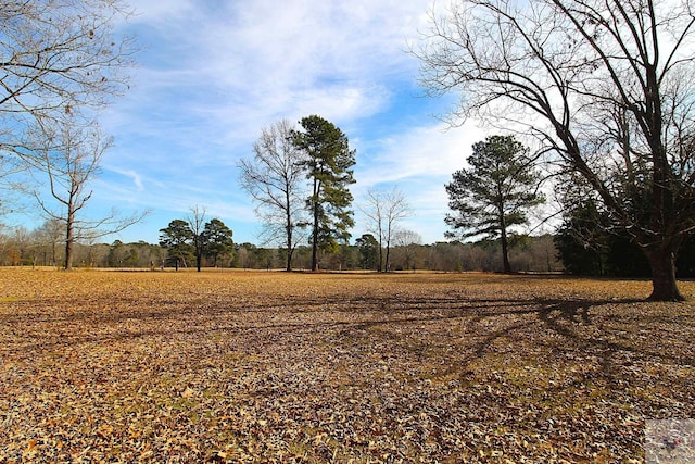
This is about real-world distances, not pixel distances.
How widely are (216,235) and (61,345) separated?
4373cm

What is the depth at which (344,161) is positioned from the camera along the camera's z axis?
2975 cm

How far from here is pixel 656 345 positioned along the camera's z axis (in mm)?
5336

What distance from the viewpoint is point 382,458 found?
274cm

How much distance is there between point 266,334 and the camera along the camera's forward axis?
21.2 feet

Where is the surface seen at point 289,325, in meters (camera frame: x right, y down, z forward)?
(-1.15, 1.85, 7.20)

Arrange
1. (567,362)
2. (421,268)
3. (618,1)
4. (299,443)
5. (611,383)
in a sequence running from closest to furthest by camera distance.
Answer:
1. (299,443)
2. (611,383)
3. (567,362)
4. (618,1)
5. (421,268)

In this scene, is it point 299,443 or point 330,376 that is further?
point 330,376

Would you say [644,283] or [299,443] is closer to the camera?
[299,443]

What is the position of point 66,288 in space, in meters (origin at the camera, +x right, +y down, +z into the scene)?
(-9.00, 1.81, 11.68)

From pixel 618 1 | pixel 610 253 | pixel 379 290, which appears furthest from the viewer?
pixel 610 253

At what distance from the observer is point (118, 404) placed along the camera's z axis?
357 centimetres

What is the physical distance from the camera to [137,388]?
13.1ft

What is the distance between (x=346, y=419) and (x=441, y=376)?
59.4 inches

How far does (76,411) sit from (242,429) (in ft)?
5.48

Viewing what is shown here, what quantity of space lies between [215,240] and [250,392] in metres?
46.4

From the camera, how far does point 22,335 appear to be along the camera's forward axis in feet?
19.7

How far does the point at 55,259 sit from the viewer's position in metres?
37.9

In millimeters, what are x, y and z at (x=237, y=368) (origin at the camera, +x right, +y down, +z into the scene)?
(-1393, 1730, 4605)

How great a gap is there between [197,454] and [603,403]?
366 cm

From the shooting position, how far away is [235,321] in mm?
7570

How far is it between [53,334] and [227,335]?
2861mm

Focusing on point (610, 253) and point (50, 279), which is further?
point (610, 253)
